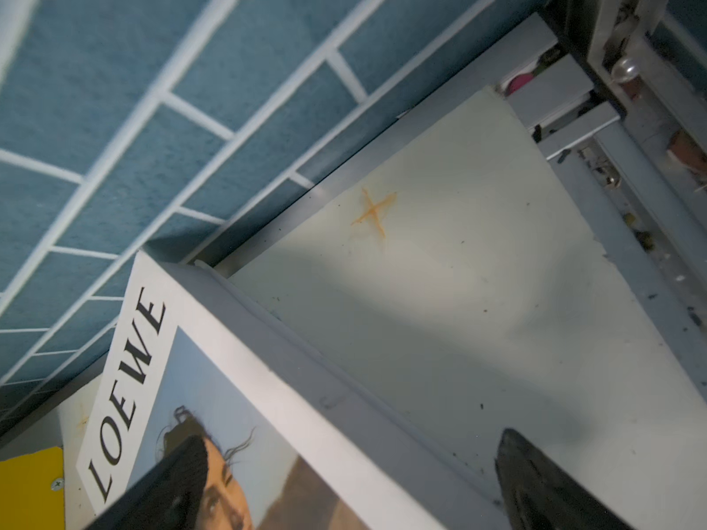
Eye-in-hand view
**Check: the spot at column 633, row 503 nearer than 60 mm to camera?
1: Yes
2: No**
2

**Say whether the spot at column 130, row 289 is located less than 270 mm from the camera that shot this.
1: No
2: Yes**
2

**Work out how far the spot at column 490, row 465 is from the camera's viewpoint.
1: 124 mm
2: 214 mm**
1

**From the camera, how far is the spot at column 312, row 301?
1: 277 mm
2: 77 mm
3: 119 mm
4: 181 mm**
4

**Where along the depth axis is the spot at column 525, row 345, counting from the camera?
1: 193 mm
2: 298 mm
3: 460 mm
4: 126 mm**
4

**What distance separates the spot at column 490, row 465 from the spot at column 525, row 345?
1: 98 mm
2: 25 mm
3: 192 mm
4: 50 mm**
4

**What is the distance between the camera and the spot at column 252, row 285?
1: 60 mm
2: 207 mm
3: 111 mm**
2

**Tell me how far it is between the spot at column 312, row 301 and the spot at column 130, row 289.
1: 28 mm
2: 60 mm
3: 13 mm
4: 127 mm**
4

